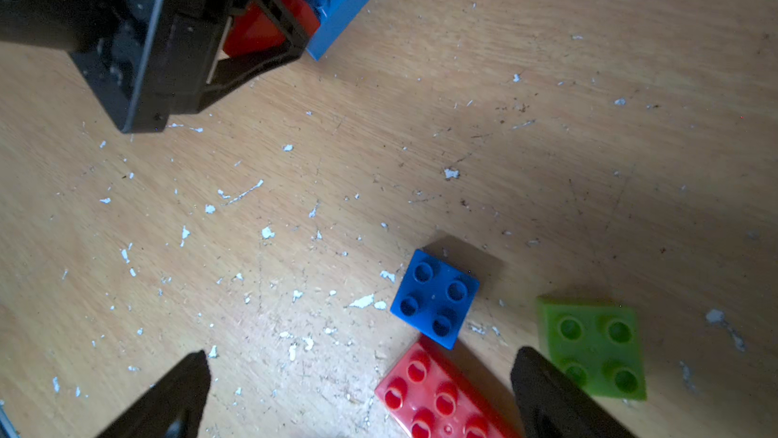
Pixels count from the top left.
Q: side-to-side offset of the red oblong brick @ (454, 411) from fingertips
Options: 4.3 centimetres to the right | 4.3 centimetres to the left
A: 4.3 centimetres to the right
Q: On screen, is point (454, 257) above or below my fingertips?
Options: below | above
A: above
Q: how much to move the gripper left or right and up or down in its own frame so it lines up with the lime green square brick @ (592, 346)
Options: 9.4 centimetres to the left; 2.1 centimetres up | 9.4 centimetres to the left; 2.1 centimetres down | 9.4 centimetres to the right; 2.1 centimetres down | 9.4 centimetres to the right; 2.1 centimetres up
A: 9.4 centimetres to the right; 2.1 centimetres down
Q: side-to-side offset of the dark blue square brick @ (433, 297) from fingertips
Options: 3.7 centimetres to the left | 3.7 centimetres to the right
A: 3.7 centimetres to the right
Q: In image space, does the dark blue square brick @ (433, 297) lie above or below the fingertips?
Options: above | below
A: above
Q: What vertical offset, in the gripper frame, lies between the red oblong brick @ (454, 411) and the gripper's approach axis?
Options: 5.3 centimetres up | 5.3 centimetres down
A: 5.3 centimetres down
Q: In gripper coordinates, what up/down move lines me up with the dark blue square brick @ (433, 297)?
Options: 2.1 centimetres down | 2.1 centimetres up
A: 2.1 centimetres down
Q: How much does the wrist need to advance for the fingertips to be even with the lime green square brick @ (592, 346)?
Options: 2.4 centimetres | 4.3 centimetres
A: 2.4 centimetres
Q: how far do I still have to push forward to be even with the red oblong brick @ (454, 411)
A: 1.9 centimetres
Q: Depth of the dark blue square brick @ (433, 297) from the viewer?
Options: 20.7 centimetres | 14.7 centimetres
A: 14.7 centimetres
